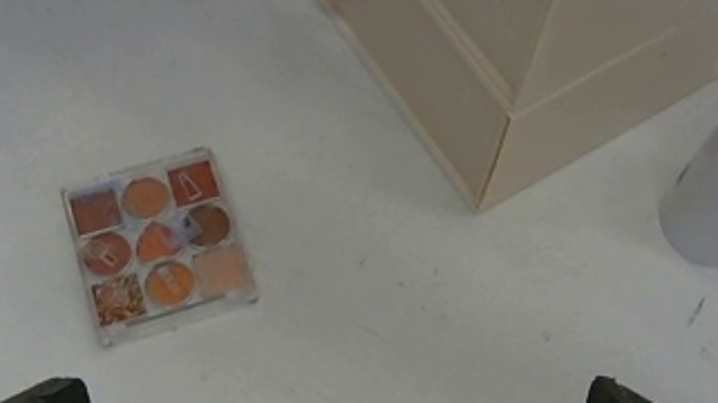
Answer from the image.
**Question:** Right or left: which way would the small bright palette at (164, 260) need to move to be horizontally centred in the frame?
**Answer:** right

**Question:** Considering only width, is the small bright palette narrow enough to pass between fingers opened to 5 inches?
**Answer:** yes

